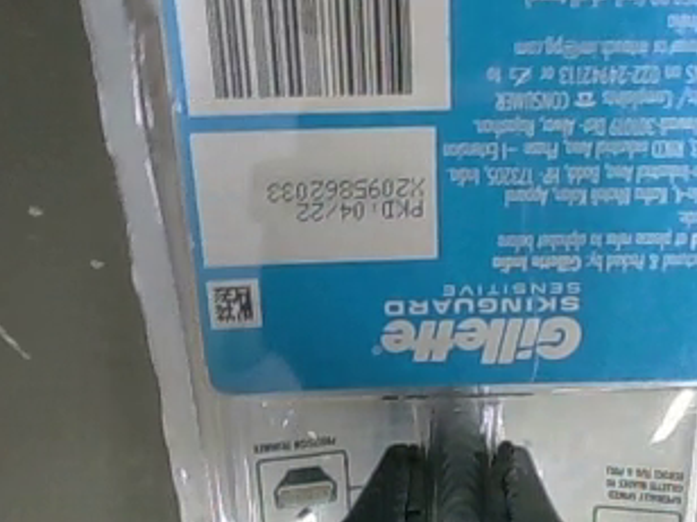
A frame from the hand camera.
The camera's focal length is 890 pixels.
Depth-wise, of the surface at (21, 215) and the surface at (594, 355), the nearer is the surface at (594, 355).
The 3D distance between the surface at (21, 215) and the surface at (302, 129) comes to 0.154 m.
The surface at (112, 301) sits 0.262 m from the camera.
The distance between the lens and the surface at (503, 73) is 0.115 m.
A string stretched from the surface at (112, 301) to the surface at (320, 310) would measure 0.154 m.
